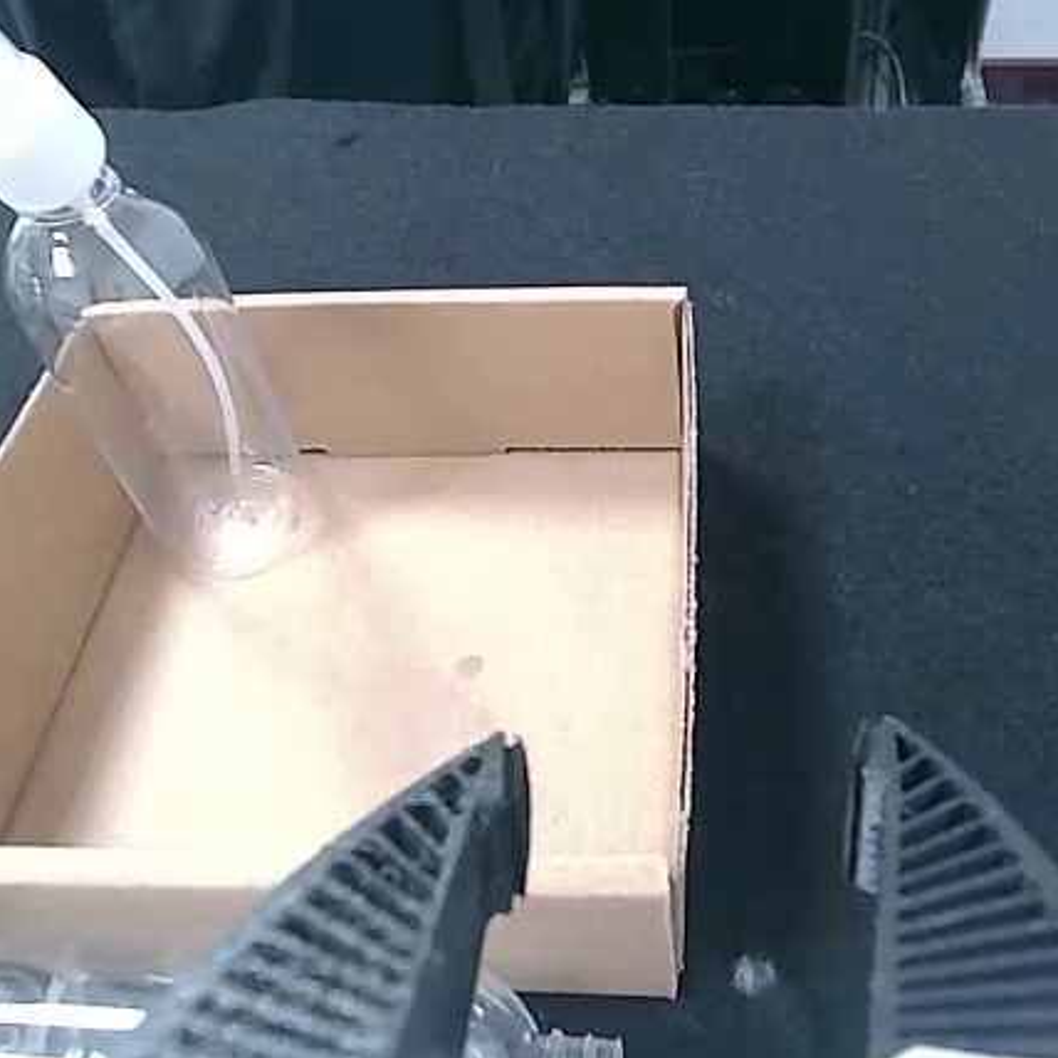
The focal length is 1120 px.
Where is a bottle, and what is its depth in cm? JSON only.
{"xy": [119, 297], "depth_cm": 21.2}
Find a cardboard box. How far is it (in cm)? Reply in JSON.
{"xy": [97, 742], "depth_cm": 24.7}
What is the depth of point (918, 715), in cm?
23.5
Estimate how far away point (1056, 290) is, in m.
0.31
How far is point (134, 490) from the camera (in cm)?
24.6
